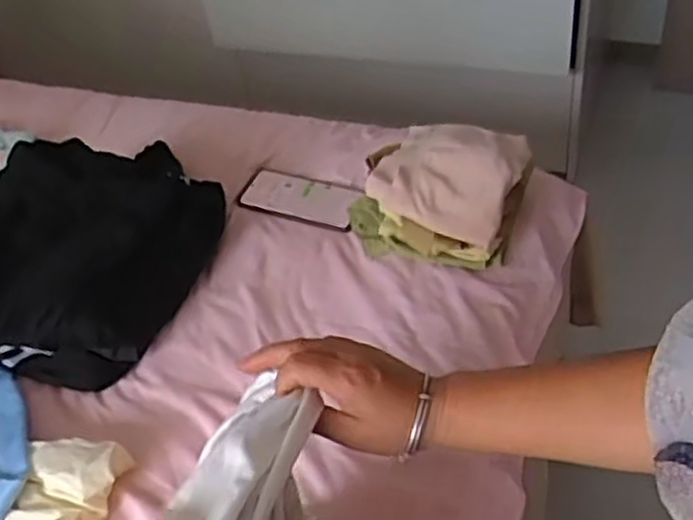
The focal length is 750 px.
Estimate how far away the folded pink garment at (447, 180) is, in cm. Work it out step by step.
Endpoints: (368, 171), (501, 220)
Actual size ≈ 16.9 cm
Size in the image = √((501 − 368)² + (220 − 171)²) = 142 px
Depth = focal length × actual size ÷ size in the image = 750 × 16.9 ÷ 142 = 89.3 cm
